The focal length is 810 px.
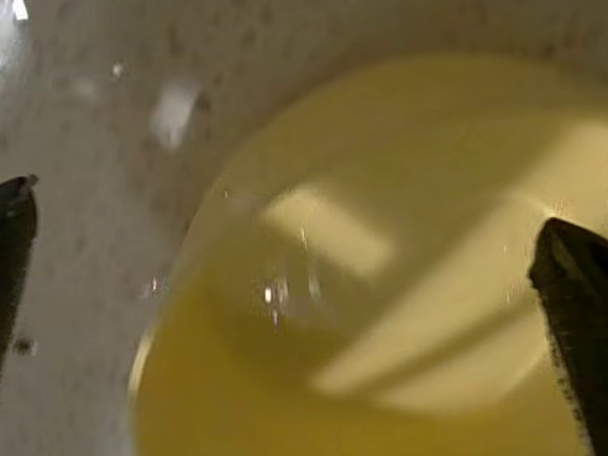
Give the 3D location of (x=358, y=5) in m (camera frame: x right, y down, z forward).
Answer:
(0.011, -0.046, 0.171)

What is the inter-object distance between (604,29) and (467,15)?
3.1cm

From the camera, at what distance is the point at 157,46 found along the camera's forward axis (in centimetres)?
16.9

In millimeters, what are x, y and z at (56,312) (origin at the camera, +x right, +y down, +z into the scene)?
(-64, 22, 199)

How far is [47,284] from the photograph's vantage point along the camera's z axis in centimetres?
19.4

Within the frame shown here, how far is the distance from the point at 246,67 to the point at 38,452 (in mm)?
130

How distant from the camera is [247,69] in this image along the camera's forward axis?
0.17 m

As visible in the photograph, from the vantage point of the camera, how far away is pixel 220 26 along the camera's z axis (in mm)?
169

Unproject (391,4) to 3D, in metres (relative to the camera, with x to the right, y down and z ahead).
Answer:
(0.017, -0.046, 0.172)

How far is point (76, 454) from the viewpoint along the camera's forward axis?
228 mm

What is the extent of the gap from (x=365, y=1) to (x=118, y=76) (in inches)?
2.13

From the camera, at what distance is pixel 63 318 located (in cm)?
20.1

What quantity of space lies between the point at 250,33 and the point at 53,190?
0.06m

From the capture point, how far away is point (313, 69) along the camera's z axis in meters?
0.18

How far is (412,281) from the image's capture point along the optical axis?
195 millimetres

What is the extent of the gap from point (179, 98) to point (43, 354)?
0.265 ft

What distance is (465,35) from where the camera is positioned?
0.18 metres
